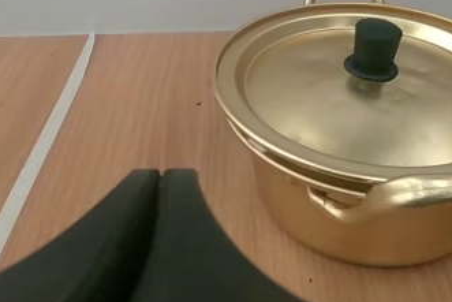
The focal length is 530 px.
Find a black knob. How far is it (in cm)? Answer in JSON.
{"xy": [376, 37], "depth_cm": 26.4}
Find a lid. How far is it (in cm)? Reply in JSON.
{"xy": [376, 90], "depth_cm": 26.6}
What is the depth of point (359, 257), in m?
0.260
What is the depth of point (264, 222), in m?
0.299
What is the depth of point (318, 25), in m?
0.343
